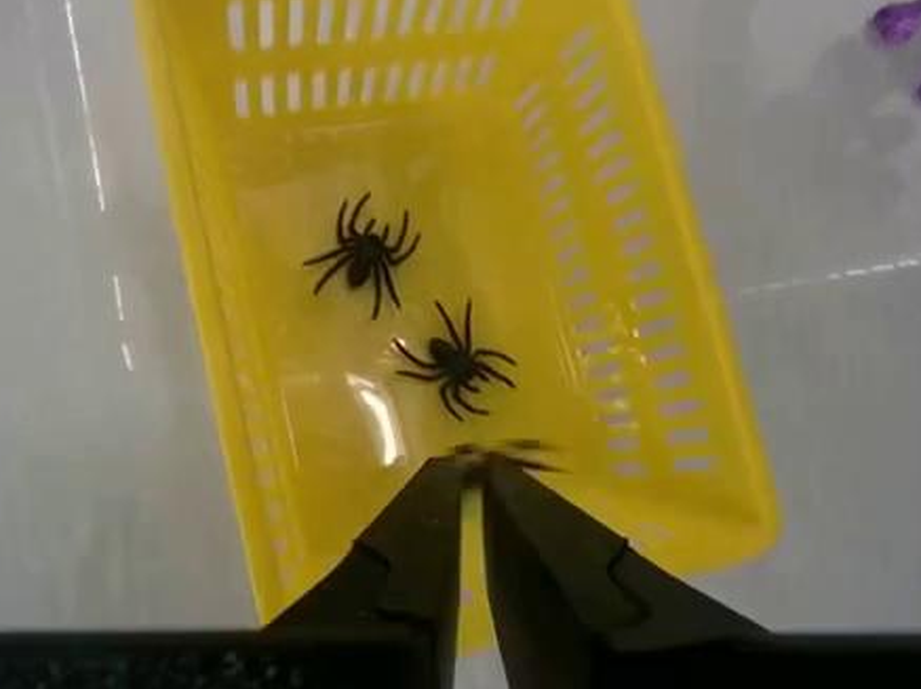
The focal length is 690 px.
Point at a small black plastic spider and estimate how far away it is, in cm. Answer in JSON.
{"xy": [458, 365], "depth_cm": 19.4}
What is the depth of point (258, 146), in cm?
19.1
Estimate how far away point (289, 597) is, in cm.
12.9
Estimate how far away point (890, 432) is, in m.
0.229
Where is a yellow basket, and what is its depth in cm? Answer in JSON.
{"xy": [454, 97], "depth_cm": 20.3}
